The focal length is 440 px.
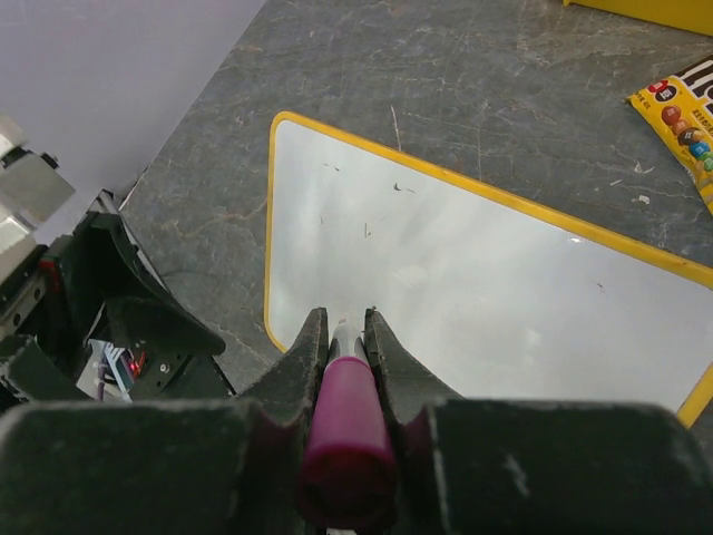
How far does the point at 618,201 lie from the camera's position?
31.7 centimetres

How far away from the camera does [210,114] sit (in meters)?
0.635

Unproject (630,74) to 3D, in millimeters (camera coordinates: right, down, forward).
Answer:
(218, -154, 341)

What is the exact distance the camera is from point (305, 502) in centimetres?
6.2

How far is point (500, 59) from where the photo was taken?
1.337 ft

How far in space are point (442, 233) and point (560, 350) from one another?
8.3cm

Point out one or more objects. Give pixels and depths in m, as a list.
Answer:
- purple marker [340,436]: 0.063 m

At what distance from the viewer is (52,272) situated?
0.231 m

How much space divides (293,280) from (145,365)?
0.893ft

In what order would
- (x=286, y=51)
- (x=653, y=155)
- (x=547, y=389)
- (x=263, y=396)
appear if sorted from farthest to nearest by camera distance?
(x=286, y=51) → (x=653, y=155) → (x=547, y=389) → (x=263, y=396)

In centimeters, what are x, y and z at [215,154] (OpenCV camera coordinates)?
(-19.1, -15.6, 59.5)

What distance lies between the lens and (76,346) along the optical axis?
266mm

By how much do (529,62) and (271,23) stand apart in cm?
40.4

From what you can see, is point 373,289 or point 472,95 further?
point 472,95

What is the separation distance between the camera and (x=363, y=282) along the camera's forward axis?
0.963 feet

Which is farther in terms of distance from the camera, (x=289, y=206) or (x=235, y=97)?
(x=235, y=97)

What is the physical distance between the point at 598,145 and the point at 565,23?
13.1cm

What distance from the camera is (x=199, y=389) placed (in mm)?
469
